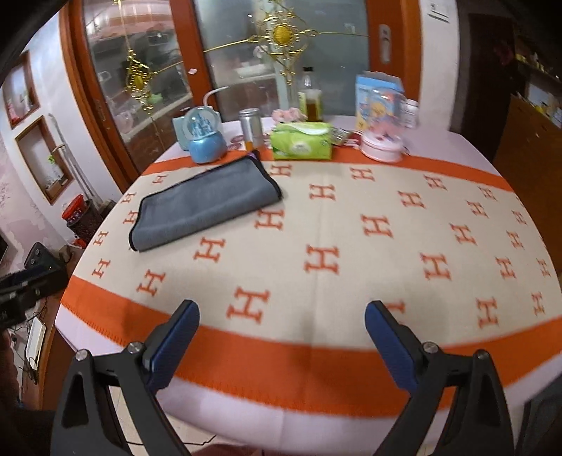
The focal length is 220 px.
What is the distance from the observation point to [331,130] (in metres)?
0.445

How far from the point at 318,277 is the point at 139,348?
0.235 metres

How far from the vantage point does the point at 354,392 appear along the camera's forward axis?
0.166 m

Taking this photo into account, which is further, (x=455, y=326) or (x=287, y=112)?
(x=287, y=112)

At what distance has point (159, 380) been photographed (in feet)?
0.198

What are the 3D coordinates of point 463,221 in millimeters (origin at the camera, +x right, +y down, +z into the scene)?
(346, -19, 299)

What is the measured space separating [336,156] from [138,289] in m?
0.495

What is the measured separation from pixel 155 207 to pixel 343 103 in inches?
29.20

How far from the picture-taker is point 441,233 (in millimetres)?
289

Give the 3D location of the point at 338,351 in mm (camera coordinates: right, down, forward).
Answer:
(63, 135, 203)

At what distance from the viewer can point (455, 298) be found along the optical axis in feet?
0.696

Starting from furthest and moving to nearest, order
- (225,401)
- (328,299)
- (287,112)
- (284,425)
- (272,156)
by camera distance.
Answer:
1. (287,112)
2. (272,156)
3. (328,299)
4. (225,401)
5. (284,425)

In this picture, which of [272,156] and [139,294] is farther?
[272,156]

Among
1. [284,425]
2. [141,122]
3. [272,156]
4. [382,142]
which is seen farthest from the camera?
[141,122]

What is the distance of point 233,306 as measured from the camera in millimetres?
258

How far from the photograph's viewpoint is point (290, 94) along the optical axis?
2.337 ft

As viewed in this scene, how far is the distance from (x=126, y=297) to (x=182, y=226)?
0.162 m

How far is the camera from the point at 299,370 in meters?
0.194

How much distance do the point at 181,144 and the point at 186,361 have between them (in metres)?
0.642

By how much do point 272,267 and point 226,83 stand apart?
78.8 cm

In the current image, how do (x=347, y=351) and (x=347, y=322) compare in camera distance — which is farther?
(x=347, y=322)

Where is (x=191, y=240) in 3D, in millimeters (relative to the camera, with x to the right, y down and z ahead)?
(-154, 20, 347)

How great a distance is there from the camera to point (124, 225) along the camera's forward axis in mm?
414
